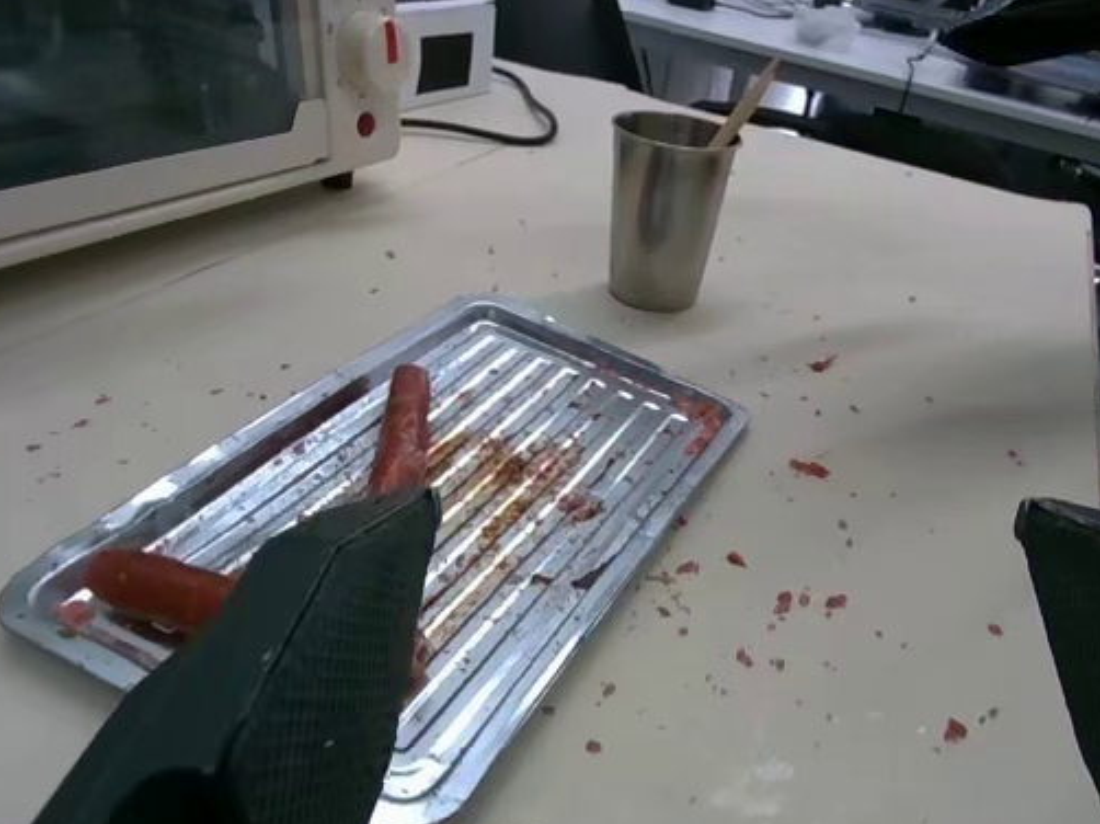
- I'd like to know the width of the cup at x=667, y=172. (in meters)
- I'd say 0.052 meters.
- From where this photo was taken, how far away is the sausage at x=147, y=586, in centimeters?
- Somewhere near 22.1 centimeters.
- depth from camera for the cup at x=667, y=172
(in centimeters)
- Close to 39.6 centimeters.
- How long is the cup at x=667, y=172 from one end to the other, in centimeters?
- close to 9.6 centimeters
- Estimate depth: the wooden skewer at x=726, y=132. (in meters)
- 0.409 meters from the camera.
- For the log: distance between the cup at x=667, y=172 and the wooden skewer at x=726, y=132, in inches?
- Approximately 1.5 inches.
